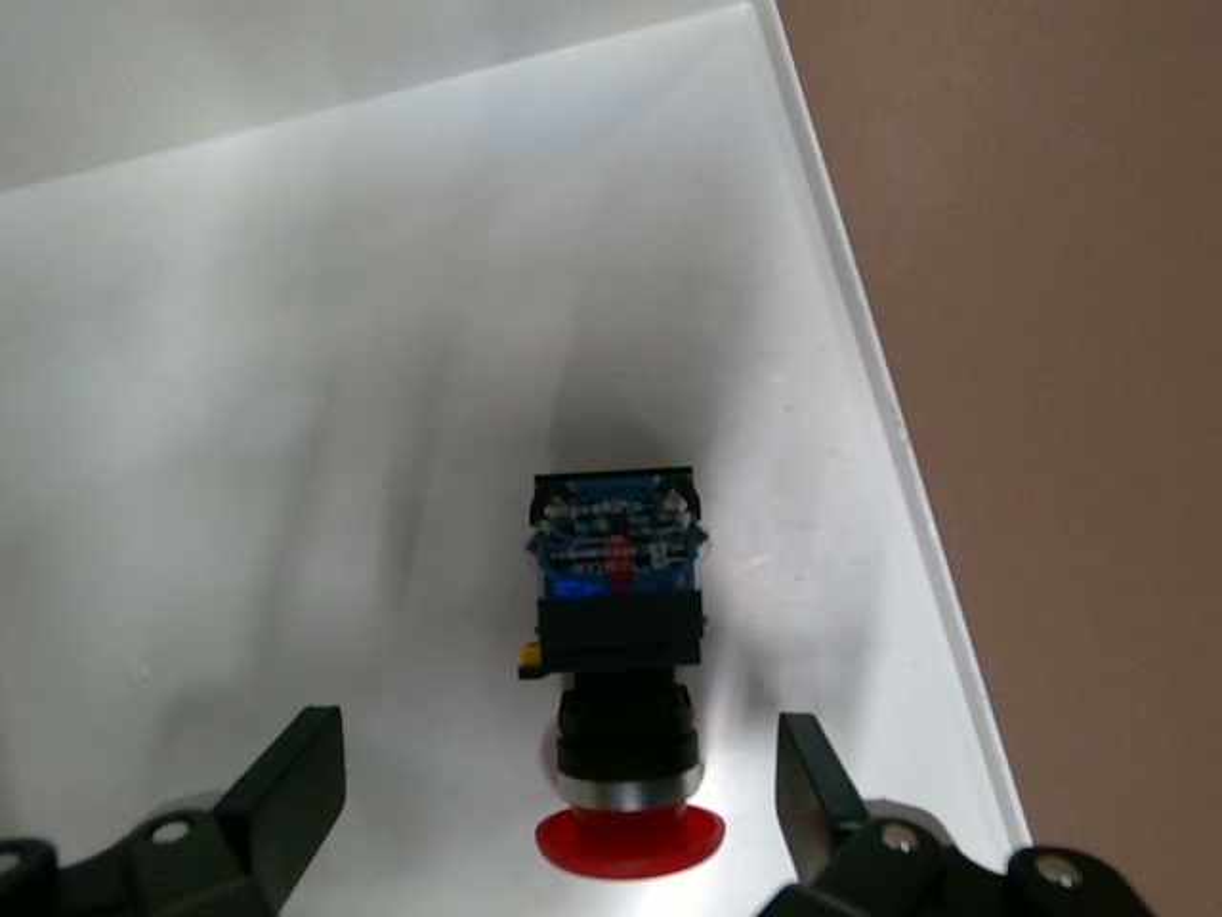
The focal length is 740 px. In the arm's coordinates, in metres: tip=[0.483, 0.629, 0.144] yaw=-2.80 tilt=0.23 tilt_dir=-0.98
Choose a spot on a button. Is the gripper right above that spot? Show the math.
Button: at (615, 631)
Where the gripper would land: (567, 730)
Gap right in the picture ~ 0.012 m
Gap up in the picture ~ 0.024 m
Picture right, in the arm's axes = (cos(yaw), sin(yaw)) = (cos(-2.80), sin(-2.80)) = (-0.942, -0.335)
Picture up, in the arm's axes = (-sin(yaw), cos(yaw)) = (0.335, -0.942)
Move = gap right * picture right + gap up * picture up = 0.012 * (-0.942, -0.335) + 0.024 * (0.335, -0.942) = (-0.003, -0.027) m
New position = tip + move = (0.483, 0.629) + (-0.003, -0.027) = (0.480, 0.602) m
Length of the move = sqrt((-0.003)**2 + (-0.027)**2) = 0.027 m
Lined up (within 0.02 m)? 0.027 >= 0.02, so no
